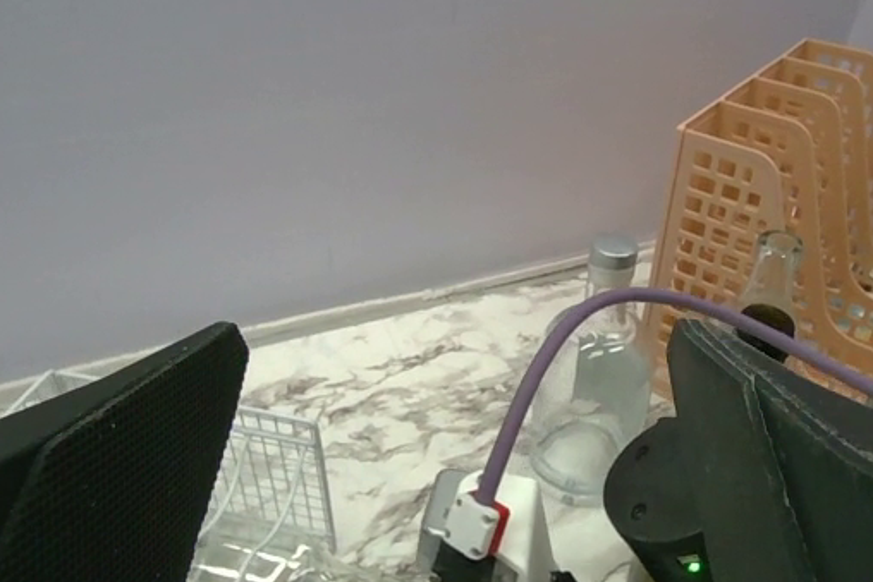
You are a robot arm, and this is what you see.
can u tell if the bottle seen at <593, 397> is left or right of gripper Right
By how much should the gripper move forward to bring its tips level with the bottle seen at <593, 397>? 19.1 cm
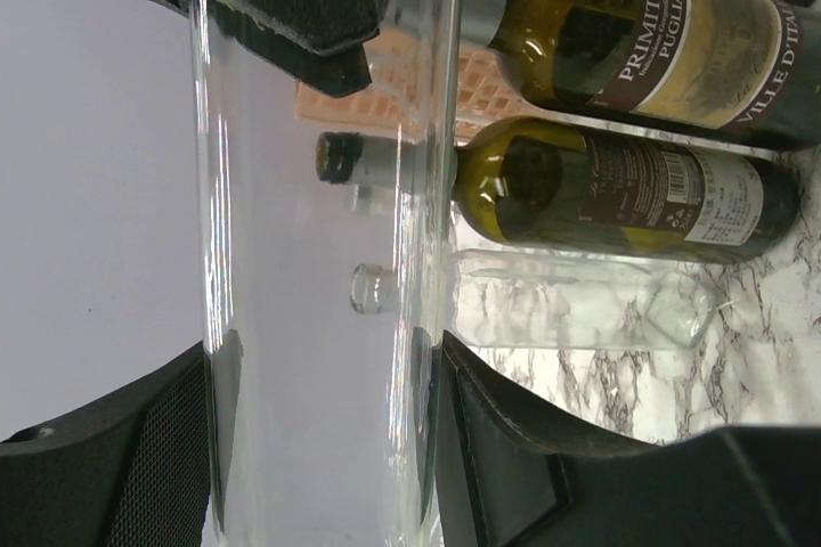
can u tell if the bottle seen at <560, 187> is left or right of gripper Right
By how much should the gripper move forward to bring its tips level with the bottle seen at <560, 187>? 11.7 cm
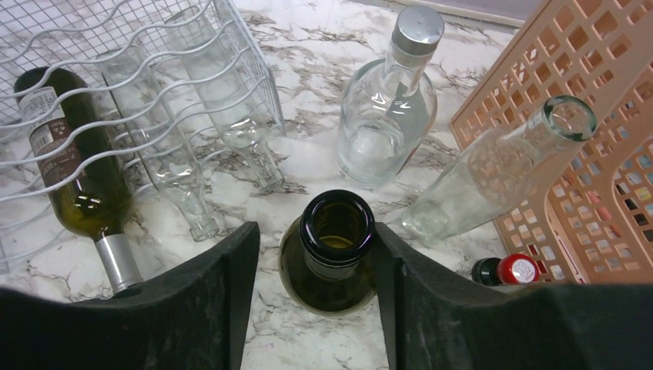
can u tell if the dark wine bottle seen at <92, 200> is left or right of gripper Left
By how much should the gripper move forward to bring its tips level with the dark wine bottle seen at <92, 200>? 13.1 cm
